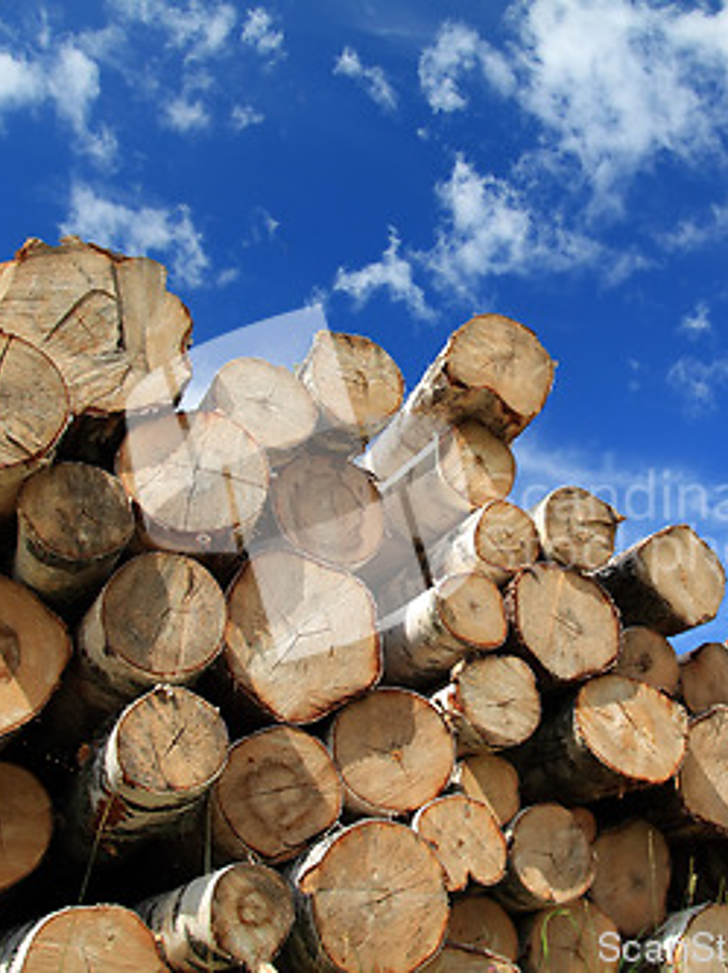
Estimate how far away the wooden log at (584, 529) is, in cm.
375.8
